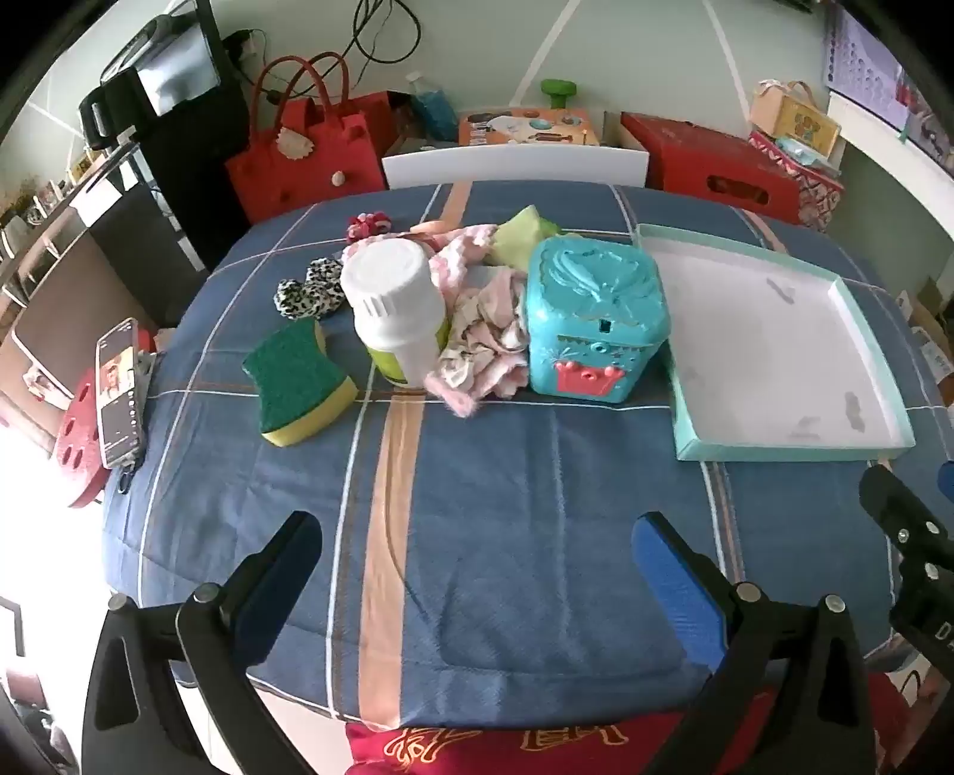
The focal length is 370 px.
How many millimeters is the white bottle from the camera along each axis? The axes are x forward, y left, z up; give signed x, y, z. [214, 44, 50]
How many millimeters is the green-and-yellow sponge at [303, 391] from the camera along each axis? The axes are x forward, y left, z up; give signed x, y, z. [243, 124, 13]
